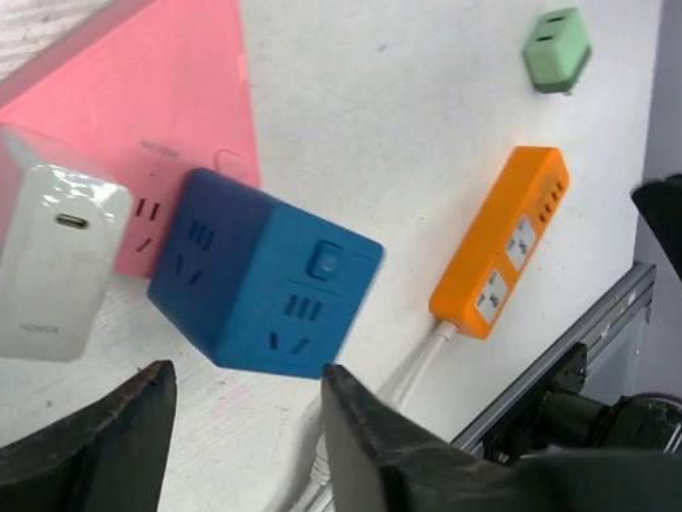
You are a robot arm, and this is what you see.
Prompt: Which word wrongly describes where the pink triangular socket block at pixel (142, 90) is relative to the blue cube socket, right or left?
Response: Right.

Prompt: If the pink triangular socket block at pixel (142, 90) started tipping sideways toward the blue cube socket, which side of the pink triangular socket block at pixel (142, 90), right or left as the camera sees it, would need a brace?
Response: Right.

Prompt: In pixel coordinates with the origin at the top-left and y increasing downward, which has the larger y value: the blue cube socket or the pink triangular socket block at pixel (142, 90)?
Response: The blue cube socket.

